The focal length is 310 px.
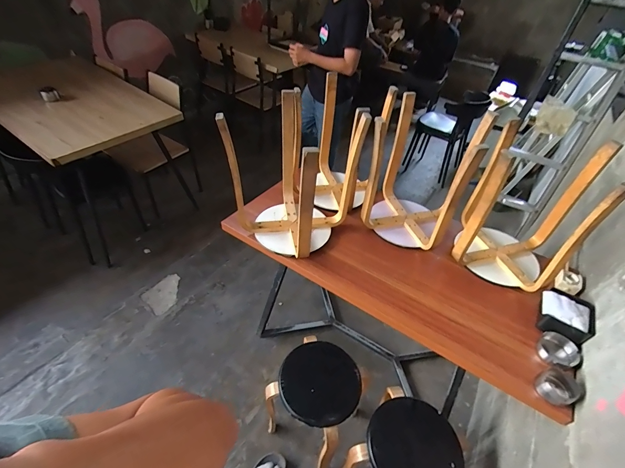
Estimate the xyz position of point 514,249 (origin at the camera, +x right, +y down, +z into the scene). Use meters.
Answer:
(0.750, 0.058, 1.159)

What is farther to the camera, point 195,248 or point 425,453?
point 195,248

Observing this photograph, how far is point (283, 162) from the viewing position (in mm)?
1253

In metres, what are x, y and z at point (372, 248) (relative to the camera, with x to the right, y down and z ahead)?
(0.221, 0.056, 1.157)

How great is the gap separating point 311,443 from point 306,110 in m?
2.052

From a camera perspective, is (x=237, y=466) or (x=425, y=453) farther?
(x=237, y=466)

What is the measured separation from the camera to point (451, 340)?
2.997 feet

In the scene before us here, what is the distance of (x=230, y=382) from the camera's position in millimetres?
1514

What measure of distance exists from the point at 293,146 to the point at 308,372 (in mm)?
847

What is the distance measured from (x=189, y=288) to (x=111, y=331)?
0.443 meters

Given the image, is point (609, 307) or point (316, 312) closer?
point (609, 307)

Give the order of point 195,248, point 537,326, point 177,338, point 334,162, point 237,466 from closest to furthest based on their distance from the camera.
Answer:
1. point 537,326
2. point 237,466
3. point 177,338
4. point 195,248
5. point 334,162

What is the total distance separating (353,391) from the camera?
3.425 feet

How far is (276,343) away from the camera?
1635 millimetres

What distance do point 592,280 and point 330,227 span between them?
0.884m

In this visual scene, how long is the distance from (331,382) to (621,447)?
721mm

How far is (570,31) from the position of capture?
2.063m

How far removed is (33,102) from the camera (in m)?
1.646

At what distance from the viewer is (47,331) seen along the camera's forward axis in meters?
1.630

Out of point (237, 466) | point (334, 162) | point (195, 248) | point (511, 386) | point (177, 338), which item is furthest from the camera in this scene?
point (334, 162)

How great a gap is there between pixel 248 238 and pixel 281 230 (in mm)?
134

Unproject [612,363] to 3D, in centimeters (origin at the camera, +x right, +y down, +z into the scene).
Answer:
(71.6, 31.0, 74.5)

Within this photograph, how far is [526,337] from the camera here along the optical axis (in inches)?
36.84
